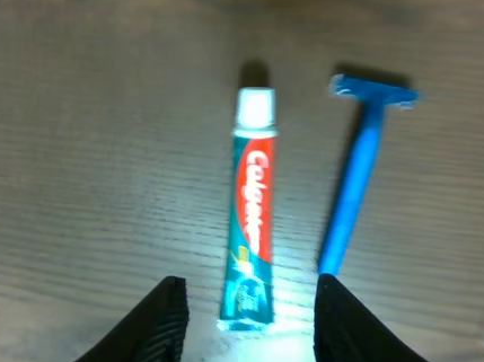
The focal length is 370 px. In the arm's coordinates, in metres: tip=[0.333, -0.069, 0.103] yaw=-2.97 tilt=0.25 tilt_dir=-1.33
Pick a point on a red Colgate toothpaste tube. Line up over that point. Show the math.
Red Colgate toothpaste tube: pixel (246, 305)
Going straight down, the gripper lands at: (242, 191)
Gap right in the image ≈ 0.003 m
Gap up in the image ≈ -0.072 m
Image right, in the arm's axes = (cos(yaw), sin(yaw)) = (cos(-2.97), sin(-2.97)) = (-0.985, -0.171)
Image up, in the arm's axes = (-sin(yaw), cos(yaw)) = (0.171, -0.985)
Move = gap right × image right + gap up × image up = 0.003 × (-0.985, -0.171) + (-0.072) × (0.171, -0.985) = (-0.015, 0.070) m
Target = tip + move = (0.333, -0.069) + (-0.015, 0.070) = (0.318, 0.001) m
Length of the move = √((-0.015)² + 0.070²) = 0.072 m
Already lined up (within 0.02 m)? 0.072 ≥ 0.02, so no
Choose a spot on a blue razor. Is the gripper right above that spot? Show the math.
Blue razor: pixel (379, 95)
Going straight down, the gripper lands at: (242, 191)
Gap right in the image ≈ 0.067 m
Gap up in the image ≈ 0.049 m
Image right, in the arm's axes = (cos(yaw), sin(yaw)) = (cos(-2.97), sin(-2.97)) = (-0.985, -0.171)
Image up, in the arm's axes = (-sin(yaw), cos(yaw)) = (0.171, -0.985)
Move = gap right × image right + gap up × image up = 0.067 × (-0.985, -0.171) + 0.049 × (0.171, -0.985) = (-0.058, -0.060) m
Target = tip + move = (0.333, -0.069) + (-0.058, -0.060) = (0.275, -0.129) m
Length of the move = √((-0.058)² + (-0.060)²) = 0.083 m
Lined up (within 0.02 m)? 0.083 ≥ 0.02, so no
